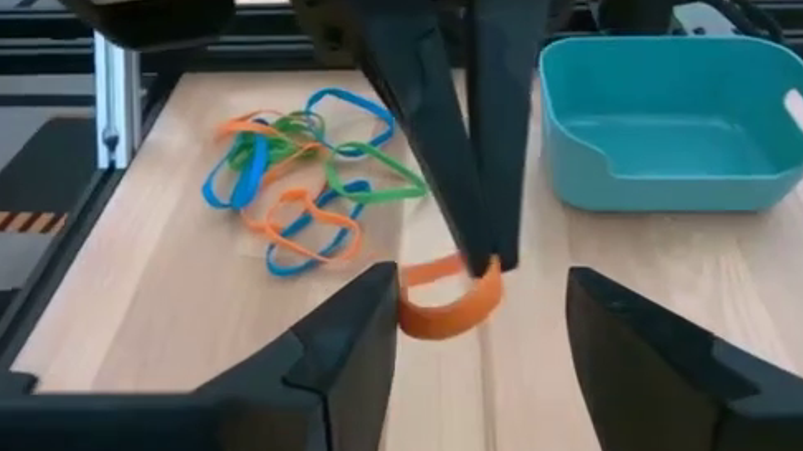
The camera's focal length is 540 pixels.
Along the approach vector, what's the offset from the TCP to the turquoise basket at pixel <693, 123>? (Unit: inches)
10.3 in
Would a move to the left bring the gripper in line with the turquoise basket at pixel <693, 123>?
no
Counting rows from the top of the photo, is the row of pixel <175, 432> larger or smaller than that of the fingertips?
larger
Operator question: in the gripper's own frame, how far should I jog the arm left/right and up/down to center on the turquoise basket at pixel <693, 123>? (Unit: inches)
right: 6.4 in, down: 1.1 in
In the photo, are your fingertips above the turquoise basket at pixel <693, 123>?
no
